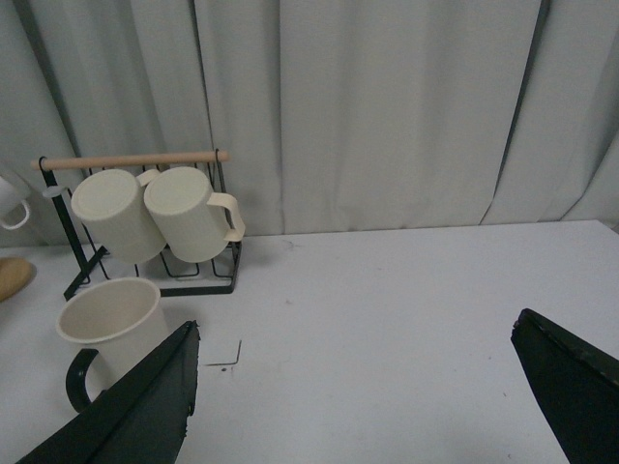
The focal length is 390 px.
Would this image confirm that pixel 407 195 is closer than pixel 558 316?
No

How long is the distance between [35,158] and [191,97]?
248 mm

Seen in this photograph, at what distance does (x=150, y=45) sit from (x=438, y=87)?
368 mm

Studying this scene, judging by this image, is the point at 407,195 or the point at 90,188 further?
the point at 407,195

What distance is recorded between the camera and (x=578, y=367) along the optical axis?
0.253 feet

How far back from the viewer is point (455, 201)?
2.072 feet

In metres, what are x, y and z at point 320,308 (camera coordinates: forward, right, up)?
(0.497, 0.014, -0.093)

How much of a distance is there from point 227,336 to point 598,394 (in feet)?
1.389

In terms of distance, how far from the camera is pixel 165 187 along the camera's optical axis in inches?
17.24

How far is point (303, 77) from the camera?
49.0cm

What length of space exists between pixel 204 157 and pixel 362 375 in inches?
12.72

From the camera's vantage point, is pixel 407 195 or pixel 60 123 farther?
pixel 407 195

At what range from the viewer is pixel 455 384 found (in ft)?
1.287

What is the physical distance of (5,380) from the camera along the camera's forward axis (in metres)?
0.410

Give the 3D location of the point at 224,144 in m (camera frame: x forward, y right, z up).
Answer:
(0.538, -0.119, 0.129)

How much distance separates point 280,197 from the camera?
24.01 inches

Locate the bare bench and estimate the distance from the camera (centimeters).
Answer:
[387, 291], 52.5 centimeters

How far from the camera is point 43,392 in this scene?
395 millimetres
